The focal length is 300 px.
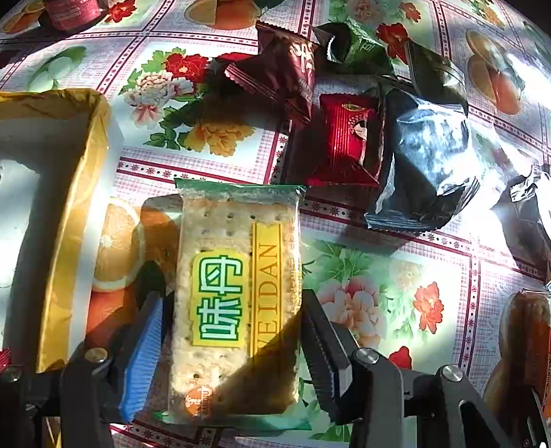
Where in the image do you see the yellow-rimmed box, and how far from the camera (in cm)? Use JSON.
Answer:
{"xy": [71, 213], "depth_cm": 9.4}

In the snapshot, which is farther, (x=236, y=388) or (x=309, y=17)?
(x=309, y=17)

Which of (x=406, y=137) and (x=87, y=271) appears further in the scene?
(x=406, y=137)

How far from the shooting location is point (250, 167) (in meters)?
0.149

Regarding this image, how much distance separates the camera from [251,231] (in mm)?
116

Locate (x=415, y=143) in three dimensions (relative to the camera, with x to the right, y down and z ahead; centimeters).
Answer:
(7.4, -4.0, 14.0)

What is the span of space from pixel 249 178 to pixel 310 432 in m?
0.122

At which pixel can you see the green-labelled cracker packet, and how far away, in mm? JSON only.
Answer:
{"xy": [238, 292], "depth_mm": 106}

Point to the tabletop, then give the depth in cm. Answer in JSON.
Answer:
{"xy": [371, 292], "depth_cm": 13.3}

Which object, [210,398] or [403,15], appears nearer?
[210,398]

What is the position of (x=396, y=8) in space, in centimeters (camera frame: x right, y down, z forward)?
(11.5, -18.6, 20.1)

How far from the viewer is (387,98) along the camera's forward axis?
0.497ft

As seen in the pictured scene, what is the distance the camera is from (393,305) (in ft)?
0.433

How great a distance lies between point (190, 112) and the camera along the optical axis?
15.9 centimetres

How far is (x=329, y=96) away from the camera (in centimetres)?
15.8

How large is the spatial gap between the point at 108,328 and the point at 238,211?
0.254 ft

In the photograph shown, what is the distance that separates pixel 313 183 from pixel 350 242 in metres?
0.033

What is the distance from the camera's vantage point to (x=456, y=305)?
136 mm

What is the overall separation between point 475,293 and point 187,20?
0.905ft

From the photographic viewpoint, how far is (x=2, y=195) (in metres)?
0.125
